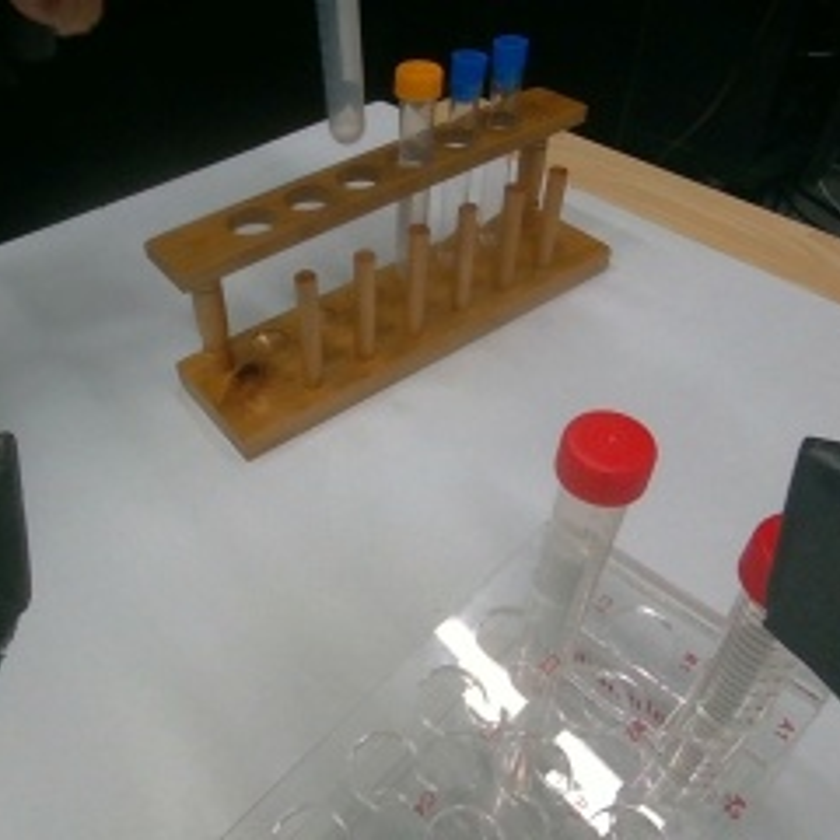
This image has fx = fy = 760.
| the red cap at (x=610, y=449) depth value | 16.8 cm |
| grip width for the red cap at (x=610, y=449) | 2.0 cm |
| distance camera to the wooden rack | 36.5 cm |
